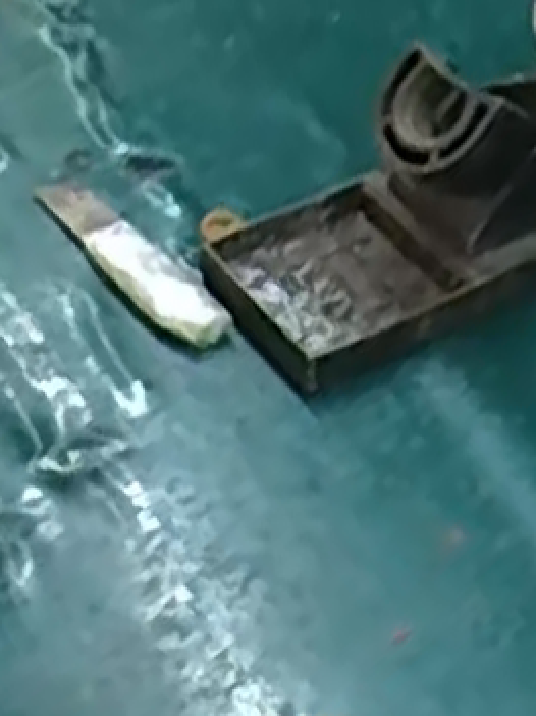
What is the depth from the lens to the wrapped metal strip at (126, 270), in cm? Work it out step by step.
Edge pixels: (57, 183), (217, 343)
True span across the line of sight ≈ 7.9 cm
Apparent span = sqrt((217 - 57)^2 + (343 - 183)^2) = 226 px
Focal length ≈ 1430 px
Distance = focal length * true span / apparent span = 1430 * 7.9 / 226 = 50.0 cm
